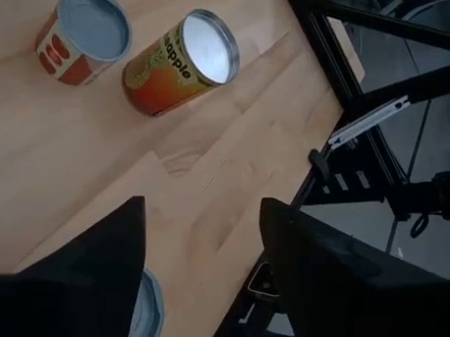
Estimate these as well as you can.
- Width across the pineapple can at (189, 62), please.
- About 6.0 cm across.
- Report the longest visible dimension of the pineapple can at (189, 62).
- 11.5 cm, roughly.
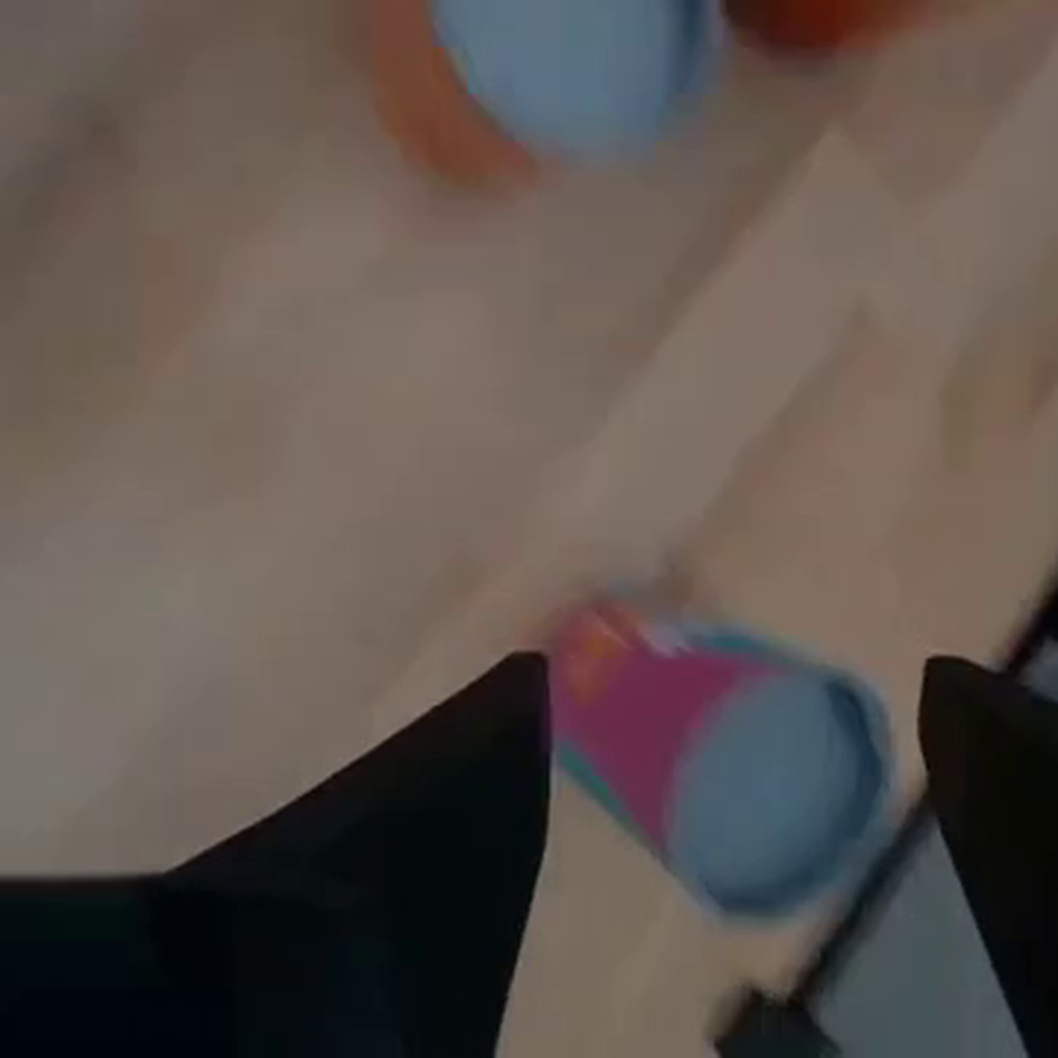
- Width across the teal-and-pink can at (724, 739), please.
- About 5.6 cm across.
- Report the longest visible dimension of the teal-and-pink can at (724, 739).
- 10.0 cm, roughly.
